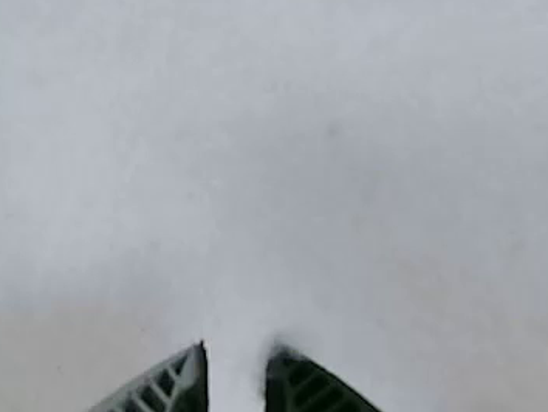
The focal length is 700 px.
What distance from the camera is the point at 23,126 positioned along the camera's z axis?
0.584 feet

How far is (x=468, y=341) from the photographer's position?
174mm

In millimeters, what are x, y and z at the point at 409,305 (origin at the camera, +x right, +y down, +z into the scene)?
(33, 25, 174)

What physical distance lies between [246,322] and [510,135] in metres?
0.09

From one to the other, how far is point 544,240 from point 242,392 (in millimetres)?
86

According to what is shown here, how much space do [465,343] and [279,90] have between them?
0.261 feet

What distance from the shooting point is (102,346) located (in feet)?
0.53

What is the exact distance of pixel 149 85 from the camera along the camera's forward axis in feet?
0.61

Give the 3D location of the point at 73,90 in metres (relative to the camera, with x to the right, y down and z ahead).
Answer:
(-0.052, -0.030, 0.183)

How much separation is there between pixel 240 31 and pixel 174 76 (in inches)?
0.89

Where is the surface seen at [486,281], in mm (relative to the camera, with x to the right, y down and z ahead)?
(53, 19, 179)

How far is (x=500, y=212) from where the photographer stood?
184 millimetres

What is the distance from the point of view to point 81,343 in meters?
0.16

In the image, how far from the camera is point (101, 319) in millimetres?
164

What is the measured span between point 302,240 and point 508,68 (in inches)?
2.98

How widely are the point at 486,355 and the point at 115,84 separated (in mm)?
116

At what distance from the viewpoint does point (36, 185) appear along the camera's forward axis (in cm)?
17.3

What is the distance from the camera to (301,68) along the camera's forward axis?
191mm
